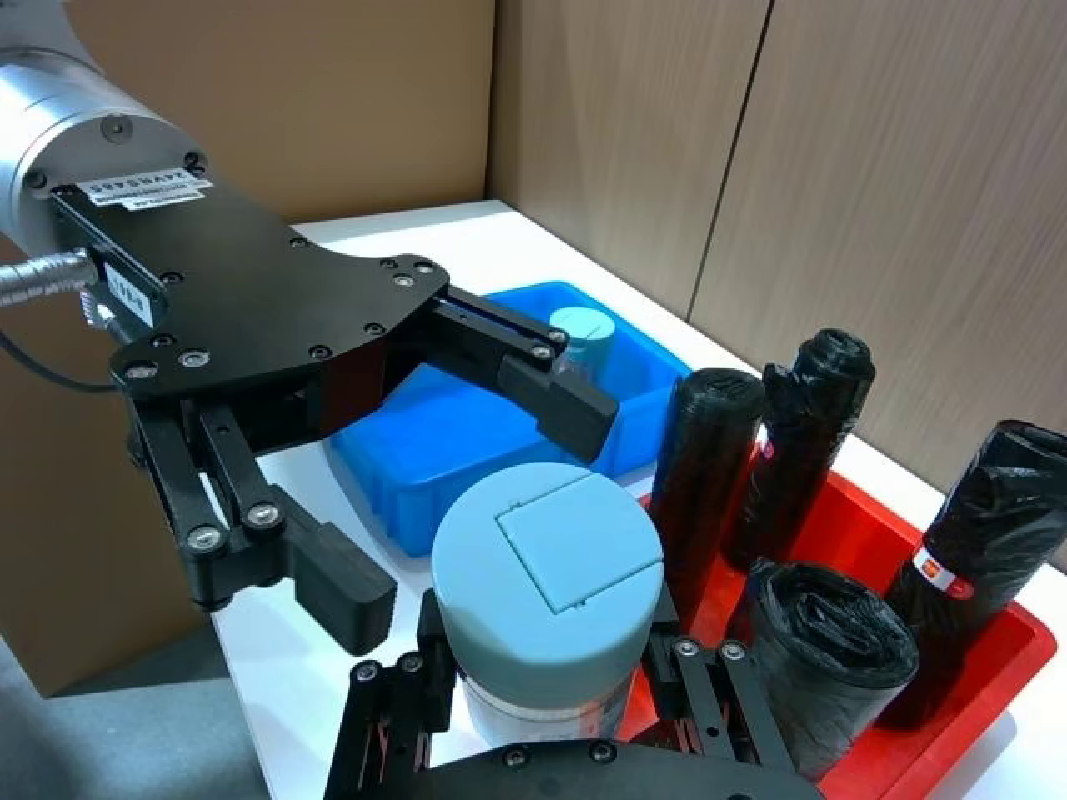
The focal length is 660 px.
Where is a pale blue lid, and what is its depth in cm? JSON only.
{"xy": [546, 550], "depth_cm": 13.1}
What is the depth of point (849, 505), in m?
0.385
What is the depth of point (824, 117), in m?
0.509
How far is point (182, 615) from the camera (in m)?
1.006
